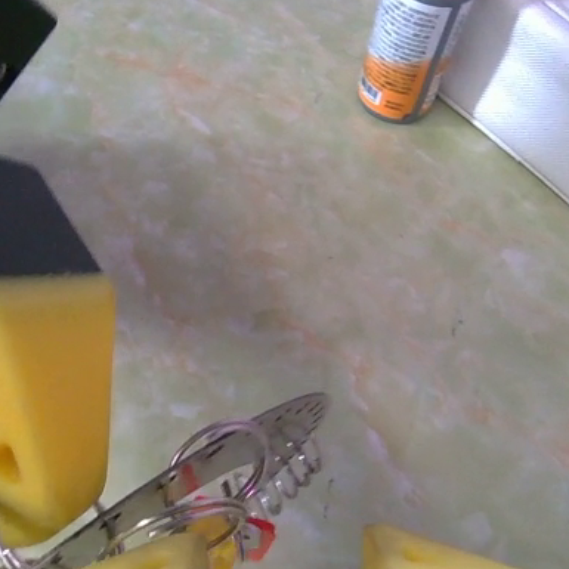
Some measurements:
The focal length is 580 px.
Gripper should back off from the orange-capped bottle. Down or up in the image? Answer: down
Must the orange-capped bottle travel right to line up horizontally with the gripper, which stays where it is? Answer yes or no. Answer: no
